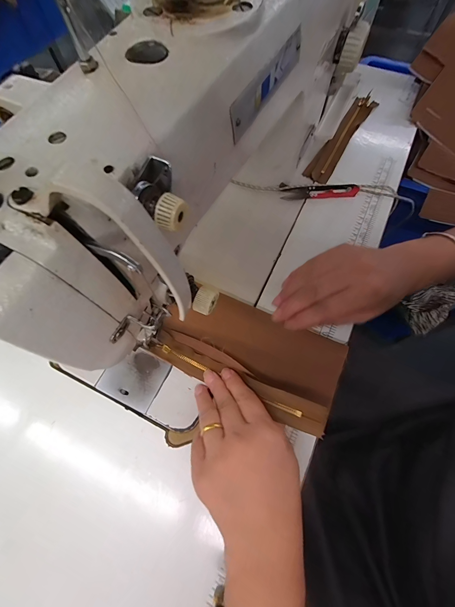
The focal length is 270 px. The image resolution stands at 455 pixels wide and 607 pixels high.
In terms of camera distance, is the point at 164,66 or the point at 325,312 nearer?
the point at 164,66

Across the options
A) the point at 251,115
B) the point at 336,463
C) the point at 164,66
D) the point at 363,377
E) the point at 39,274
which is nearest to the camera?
the point at 39,274

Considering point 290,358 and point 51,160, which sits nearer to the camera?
point 51,160

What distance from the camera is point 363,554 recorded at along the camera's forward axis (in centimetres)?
35.0

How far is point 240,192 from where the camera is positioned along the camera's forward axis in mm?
392

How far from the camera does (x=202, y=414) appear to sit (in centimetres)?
24.9

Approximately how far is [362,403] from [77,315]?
0.45m

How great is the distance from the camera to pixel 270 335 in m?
0.31

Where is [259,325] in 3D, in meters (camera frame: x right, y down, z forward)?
(0.037, 0.025, 0.313)

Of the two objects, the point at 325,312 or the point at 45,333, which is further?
the point at 325,312

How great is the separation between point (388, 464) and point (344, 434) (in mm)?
65

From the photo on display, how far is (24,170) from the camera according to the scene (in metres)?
0.11

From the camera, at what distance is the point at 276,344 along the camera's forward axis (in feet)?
1.00

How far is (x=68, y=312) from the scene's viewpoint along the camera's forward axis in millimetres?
118

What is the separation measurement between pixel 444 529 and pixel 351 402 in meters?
0.20

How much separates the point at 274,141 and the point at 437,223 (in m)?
0.34

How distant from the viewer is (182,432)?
0.28m

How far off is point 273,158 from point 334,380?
278mm

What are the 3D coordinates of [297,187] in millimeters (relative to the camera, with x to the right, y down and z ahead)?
(99, -164, 384)

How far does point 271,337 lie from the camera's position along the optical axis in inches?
12.08

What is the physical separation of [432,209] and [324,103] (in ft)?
0.89

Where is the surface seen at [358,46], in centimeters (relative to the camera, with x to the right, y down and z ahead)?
(13.5, -26.4, 28.1)

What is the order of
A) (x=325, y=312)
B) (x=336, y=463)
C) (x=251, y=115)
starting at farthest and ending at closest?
(x=336, y=463)
(x=325, y=312)
(x=251, y=115)
